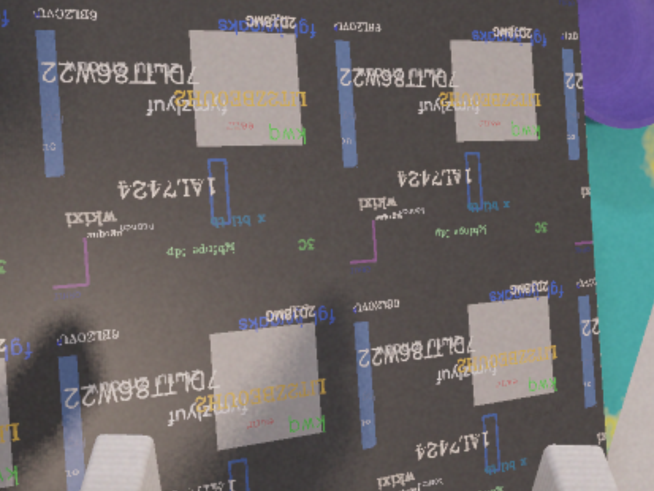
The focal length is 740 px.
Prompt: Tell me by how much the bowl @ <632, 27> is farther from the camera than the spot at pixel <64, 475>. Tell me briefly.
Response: Just about 147 mm.

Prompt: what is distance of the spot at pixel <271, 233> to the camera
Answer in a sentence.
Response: I'd estimate 198 mm.

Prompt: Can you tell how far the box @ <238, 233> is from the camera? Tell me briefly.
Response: 194 mm, roughly.

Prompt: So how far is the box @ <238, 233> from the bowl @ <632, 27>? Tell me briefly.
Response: approx 221 mm

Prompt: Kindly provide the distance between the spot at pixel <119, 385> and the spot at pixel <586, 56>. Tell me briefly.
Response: Roughly 236 mm.

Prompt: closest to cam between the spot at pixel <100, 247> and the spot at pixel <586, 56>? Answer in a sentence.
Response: The spot at pixel <100, 247> is in front.

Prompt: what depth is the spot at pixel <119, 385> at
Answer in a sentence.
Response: It's roughly 181 mm from the lens.

